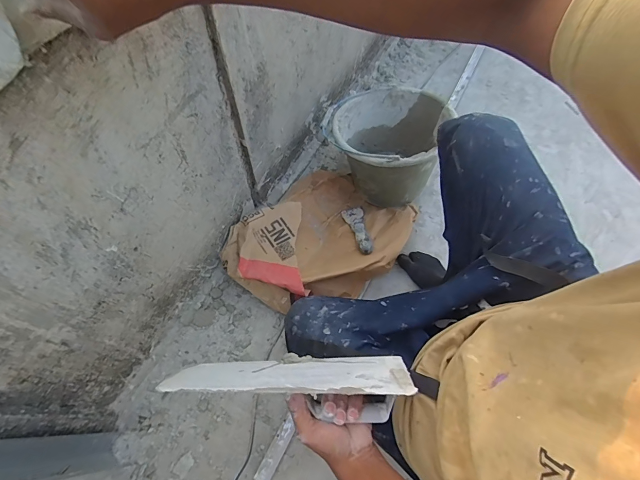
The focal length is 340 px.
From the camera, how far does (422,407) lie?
1.465ft

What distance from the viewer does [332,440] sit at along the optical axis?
15.29 inches

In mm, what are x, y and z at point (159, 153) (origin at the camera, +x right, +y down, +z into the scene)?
(-246, -133, 517)

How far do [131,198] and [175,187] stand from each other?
8.7cm

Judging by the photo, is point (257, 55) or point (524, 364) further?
point (257, 55)

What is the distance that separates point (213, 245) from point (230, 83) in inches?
13.85

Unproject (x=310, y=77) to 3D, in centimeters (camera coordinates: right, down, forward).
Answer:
(-2.4, -40.8, 84.5)

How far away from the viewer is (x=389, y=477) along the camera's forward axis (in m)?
0.389

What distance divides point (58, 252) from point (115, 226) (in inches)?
3.17

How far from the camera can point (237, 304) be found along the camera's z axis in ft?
2.686

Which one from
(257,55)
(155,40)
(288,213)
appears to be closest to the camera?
(155,40)

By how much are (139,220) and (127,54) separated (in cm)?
24.0

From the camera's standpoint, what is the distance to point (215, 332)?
2.584 feet

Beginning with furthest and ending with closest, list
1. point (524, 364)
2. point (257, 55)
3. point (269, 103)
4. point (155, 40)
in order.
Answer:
point (269, 103) > point (257, 55) > point (155, 40) > point (524, 364)

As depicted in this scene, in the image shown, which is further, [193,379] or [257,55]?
[257,55]

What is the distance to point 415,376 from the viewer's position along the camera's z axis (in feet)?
1.527

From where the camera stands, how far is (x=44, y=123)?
35.6 cm

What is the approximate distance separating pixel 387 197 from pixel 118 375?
2.361ft

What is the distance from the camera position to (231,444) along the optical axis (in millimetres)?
682

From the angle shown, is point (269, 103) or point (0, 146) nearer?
point (0, 146)

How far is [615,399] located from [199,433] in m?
0.711

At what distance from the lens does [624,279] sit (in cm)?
26.8

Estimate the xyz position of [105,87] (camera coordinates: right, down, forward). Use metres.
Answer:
(-0.253, -0.180, 0.397)
